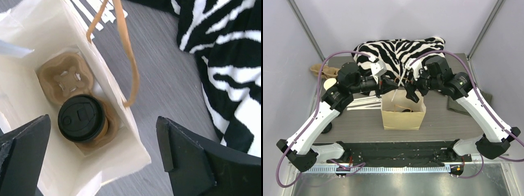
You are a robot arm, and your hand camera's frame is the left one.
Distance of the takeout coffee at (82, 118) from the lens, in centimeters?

Roughly 34.1 cm from the viewpoint.

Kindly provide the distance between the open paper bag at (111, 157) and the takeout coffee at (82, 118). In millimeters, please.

93 mm

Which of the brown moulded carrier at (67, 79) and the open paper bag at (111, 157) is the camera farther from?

I think the brown moulded carrier.

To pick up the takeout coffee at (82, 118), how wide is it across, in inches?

roughly 3.4 in

